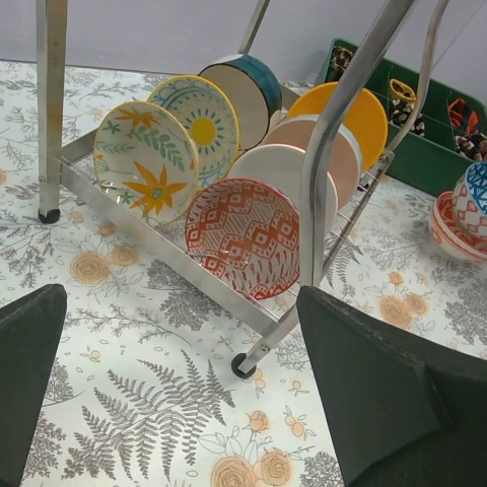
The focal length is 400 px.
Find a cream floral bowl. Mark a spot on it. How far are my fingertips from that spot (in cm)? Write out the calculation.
Where the fingertips would meet: pixel (181, 295), depth ≈ 14.9 cm
Cream floral bowl: pixel (146, 161), depth ≈ 42.8 cm
Ahead = object depth - fingertip depth = 42.8 - 14.9 = 27.9 cm
Right of the fingertips ≈ -4.0 cm
Down from the fingertips ≈ -11.0 cm
Total distance = √(ahead² + right² + down²) = √(27.9² + (-4.0)² + (-11.0)²) = 30.3 cm
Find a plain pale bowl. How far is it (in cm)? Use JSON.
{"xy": [275, 164], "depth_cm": 38.5}
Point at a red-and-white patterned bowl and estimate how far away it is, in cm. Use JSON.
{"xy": [453, 242], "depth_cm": 52.4}
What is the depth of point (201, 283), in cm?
36.4
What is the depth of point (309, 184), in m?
0.222
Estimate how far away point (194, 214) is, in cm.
38.4
